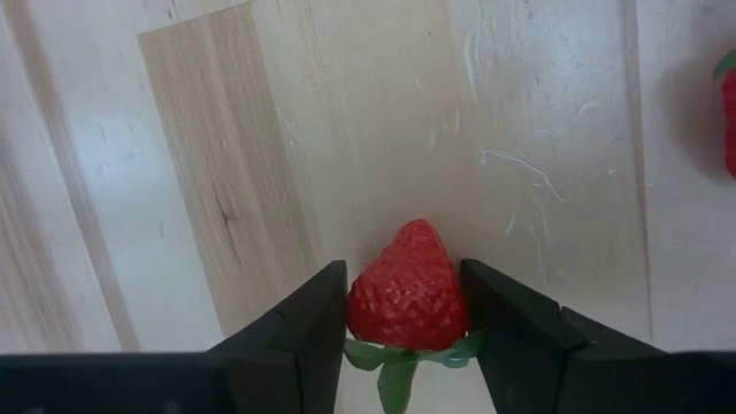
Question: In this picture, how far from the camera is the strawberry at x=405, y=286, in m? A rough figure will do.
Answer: roughly 0.09 m

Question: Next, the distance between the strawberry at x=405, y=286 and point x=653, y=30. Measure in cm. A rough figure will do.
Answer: roughly 9 cm

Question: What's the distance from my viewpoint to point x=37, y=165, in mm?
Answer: roughly 125 mm

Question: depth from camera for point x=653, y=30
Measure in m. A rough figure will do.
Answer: roughly 0.09 m

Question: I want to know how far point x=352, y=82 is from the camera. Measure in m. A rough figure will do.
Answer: roughly 0.10 m

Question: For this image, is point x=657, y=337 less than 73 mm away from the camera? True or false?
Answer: false

